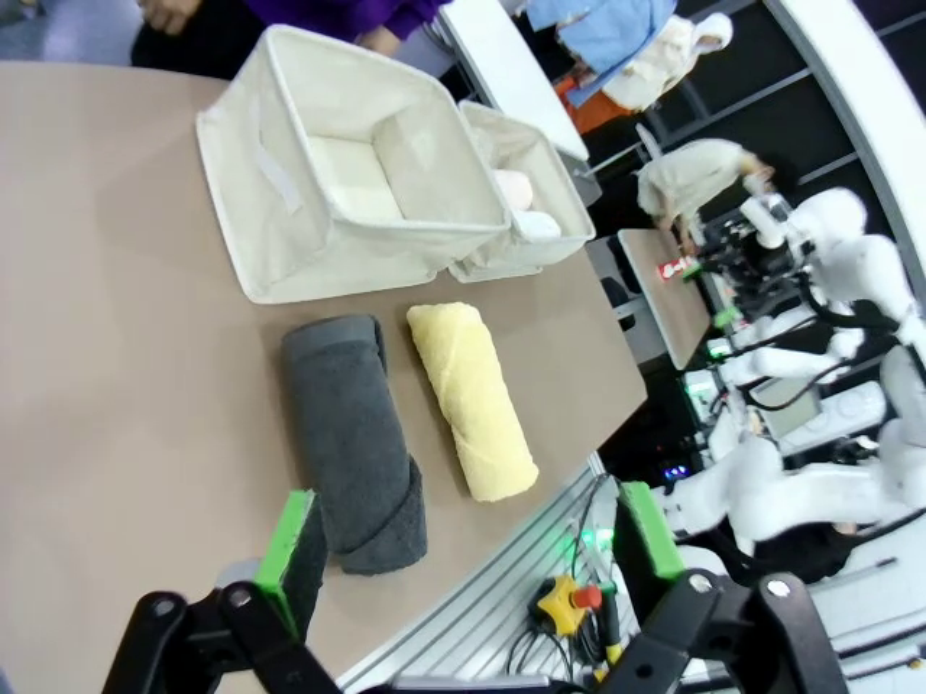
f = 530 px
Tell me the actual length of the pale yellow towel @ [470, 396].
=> Roughly 21.5 cm.
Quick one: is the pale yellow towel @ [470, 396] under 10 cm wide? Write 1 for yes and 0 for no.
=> 1
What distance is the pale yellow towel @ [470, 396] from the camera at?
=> Around 53.8 cm.
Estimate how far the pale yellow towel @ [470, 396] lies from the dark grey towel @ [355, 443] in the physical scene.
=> It's about 17.7 cm.
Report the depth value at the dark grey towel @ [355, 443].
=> 38.8 cm.
